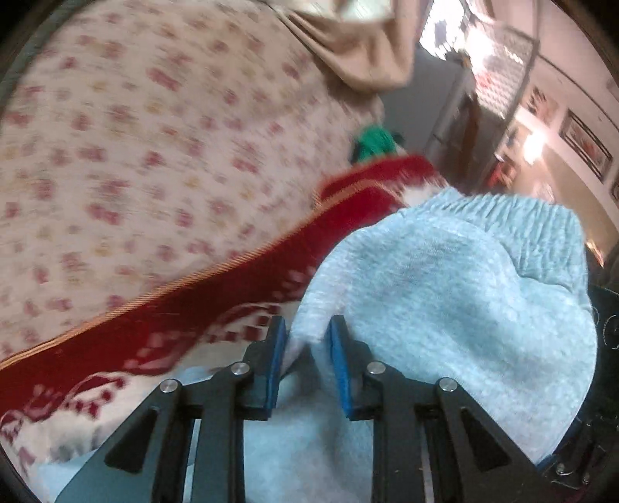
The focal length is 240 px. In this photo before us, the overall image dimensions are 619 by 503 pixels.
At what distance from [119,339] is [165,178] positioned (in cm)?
25.0

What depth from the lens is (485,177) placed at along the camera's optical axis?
6.699 feet

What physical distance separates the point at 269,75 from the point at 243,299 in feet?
1.369

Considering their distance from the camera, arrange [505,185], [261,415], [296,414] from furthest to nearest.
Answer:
1. [505,185]
2. [296,414]
3. [261,415]

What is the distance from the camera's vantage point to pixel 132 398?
201 millimetres

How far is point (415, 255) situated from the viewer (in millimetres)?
141

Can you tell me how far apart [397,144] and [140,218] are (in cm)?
78.6

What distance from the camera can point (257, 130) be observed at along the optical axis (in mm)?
408

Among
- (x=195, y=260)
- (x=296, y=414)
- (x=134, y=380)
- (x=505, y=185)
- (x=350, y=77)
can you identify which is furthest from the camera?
(x=505, y=185)

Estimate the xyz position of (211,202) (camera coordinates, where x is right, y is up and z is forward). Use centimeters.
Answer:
(-15.6, 9.2, 35.5)

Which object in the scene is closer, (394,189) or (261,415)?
(261,415)

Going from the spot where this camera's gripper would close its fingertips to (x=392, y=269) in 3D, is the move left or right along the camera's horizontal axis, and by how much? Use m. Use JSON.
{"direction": "right", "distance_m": 0.053}

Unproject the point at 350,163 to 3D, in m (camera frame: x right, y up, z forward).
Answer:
(0.111, 0.252, 0.576)

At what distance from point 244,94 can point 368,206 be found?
326mm

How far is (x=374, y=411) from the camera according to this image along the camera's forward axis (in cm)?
6.4

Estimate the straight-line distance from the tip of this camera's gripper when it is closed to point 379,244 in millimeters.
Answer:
68

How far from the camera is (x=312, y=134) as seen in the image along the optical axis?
0.473 m

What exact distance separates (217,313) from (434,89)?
1.058m

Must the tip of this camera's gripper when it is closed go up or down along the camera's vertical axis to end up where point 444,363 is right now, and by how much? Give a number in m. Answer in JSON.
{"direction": "down", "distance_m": 0.021}

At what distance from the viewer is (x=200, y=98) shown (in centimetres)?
29.2

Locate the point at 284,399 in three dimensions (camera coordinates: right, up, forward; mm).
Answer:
(-12, -69, 104)

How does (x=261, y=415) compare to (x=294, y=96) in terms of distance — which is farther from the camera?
(x=294, y=96)

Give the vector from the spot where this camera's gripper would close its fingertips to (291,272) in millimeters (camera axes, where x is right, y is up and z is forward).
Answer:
(-30, 12, 311)

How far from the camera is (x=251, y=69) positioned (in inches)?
12.54

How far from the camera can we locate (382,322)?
5.10 inches

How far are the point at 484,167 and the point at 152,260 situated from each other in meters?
2.821
